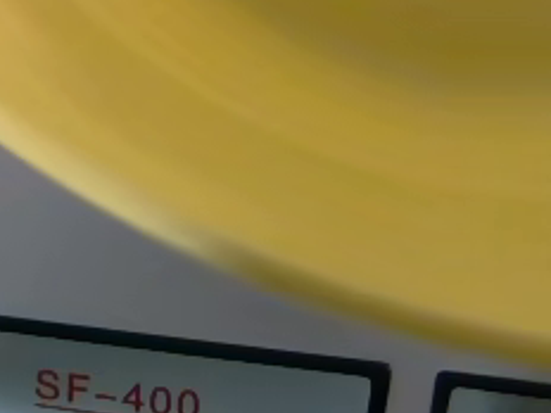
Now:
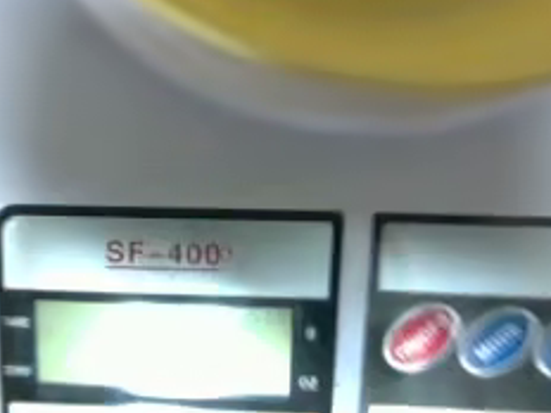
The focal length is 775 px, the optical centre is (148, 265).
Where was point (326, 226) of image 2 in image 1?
[362, 383]
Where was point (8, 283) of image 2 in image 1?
out of view
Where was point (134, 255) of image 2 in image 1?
[74, 393]
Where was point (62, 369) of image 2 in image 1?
out of view
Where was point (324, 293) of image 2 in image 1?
out of view
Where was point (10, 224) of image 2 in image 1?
out of view
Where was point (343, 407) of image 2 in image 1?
out of view
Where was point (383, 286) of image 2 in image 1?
out of view
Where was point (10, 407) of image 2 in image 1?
out of view
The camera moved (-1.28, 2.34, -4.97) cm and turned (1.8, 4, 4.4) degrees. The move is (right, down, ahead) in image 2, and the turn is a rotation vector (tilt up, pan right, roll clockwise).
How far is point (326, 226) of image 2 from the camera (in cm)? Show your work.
In image 1: (362, 383)
Lens distortion: small
Corrected for the turn = (362, 383) rotated by (-1.8, -4, -4.4) degrees = (315, 391)
Disparity in y = 391 - 226 = 165 px
Pixels from centre = 391 - 265 = 126 px
Depth = (focal length * move down - pixels from centre * move ahead) / disparity = (775 * 2.34 - 126 * (-4.97)) / 165 = (1813.5 - (-626.22)) / 165 = 2439.72 / 165 = 14.8 cm
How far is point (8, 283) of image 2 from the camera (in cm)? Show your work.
In image 1: out of view, so can't triangulate
Depth by eye ~ 15.6 cm
